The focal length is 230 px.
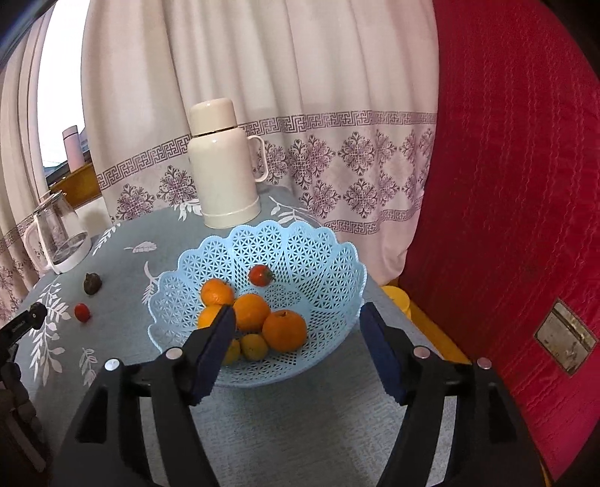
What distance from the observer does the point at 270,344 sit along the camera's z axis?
0.19 metres

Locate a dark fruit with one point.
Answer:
[91,283]

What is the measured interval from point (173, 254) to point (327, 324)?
0.30 m

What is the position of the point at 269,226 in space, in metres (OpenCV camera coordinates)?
(-0.036, -0.027, 0.299)

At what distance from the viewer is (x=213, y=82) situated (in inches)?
19.33

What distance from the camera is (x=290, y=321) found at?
0.621 feet

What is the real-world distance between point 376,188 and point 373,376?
2.391 ft

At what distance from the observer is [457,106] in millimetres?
645

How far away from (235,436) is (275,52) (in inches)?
29.77

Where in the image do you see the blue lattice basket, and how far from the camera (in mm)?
(322, 254), 265 mm

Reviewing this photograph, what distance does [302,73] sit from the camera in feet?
1.84

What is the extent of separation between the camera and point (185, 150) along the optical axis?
53.9 cm

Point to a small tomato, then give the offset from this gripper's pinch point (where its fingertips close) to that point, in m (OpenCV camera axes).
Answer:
(260, 275), offset (-0.045, -0.002, 0.137)

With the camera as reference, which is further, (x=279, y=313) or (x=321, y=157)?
(x=321, y=157)

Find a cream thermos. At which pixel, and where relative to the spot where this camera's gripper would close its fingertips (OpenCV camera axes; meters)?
(223,168), offset (-0.134, -0.176, 0.254)

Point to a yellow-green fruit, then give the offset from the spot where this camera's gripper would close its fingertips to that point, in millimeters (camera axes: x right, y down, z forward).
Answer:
(254,347), offset (-38, 49, 53)

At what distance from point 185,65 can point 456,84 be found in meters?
1.00

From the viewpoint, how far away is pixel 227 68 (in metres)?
0.48

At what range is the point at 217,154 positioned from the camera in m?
0.37

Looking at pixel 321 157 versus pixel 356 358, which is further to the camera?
pixel 321 157

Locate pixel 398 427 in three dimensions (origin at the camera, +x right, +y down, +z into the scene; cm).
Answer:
(7.1, 12.7, 11.4)
